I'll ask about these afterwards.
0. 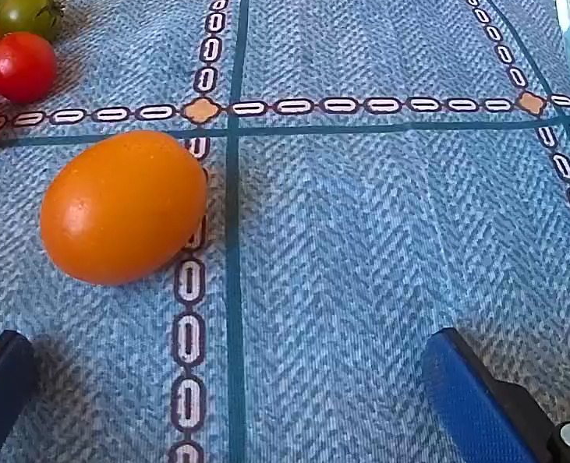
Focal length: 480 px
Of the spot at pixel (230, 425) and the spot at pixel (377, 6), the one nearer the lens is the spot at pixel (230, 425).
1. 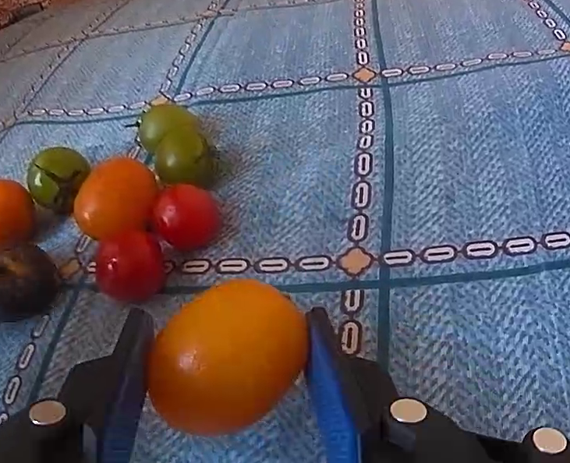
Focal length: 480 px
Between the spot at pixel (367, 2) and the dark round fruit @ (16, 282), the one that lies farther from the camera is the spot at pixel (367, 2).
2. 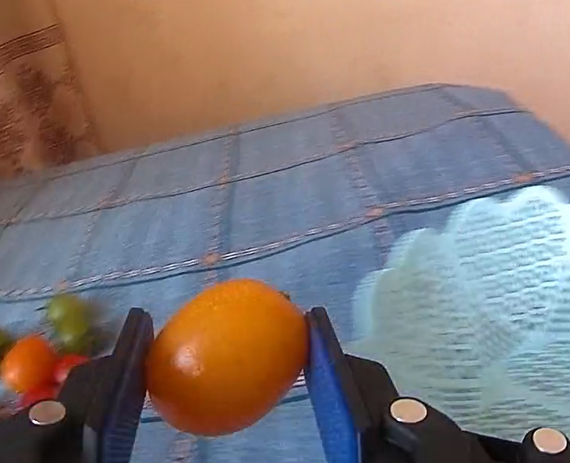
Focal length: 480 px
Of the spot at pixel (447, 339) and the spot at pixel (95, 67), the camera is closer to the spot at pixel (447, 339).
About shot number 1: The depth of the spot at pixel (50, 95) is 325 mm.
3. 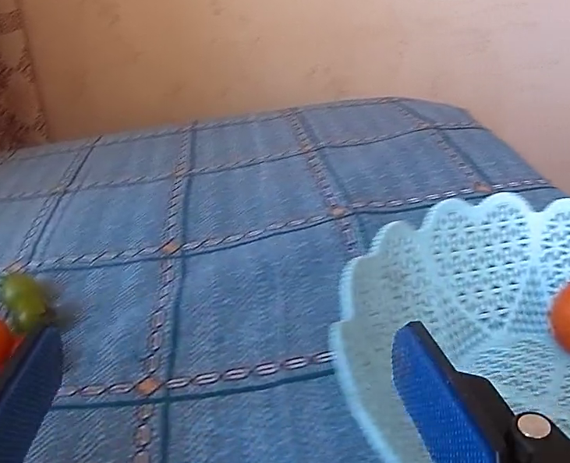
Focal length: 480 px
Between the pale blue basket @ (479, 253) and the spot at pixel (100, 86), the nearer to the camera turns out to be the pale blue basket @ (479, 253).
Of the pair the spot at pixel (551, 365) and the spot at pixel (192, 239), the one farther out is the spot at pixel (192, 239).
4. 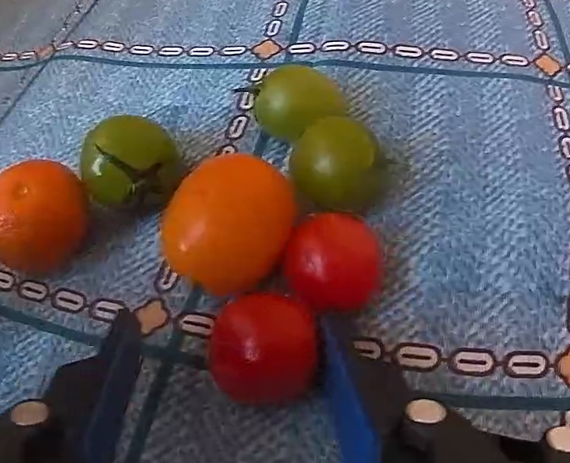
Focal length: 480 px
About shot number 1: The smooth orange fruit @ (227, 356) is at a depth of 105 mm.
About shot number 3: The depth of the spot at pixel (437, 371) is 94 mm.
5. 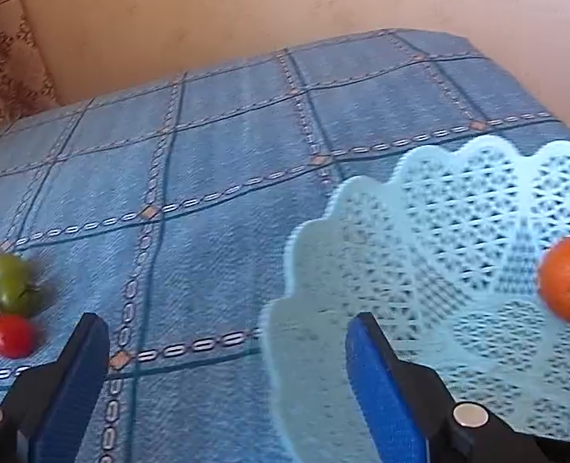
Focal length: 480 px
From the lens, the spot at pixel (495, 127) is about 331 mm away.
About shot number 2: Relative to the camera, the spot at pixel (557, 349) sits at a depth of 212 mm.
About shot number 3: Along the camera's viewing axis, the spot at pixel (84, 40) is 1039 mm out.
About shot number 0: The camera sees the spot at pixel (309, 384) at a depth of 113 mm.
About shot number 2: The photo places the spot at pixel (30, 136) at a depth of 824 mm.
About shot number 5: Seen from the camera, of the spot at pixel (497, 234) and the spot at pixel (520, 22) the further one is the spot at pixel (520, 22).
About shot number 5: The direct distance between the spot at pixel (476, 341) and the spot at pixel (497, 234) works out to 59 mm.
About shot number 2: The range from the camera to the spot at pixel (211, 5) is 1034 mm.
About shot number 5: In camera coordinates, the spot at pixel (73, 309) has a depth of 272 mm.
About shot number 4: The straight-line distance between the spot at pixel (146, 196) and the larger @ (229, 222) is 42 mm.
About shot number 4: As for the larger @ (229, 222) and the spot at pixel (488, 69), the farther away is the spot at pixel (488, 69).
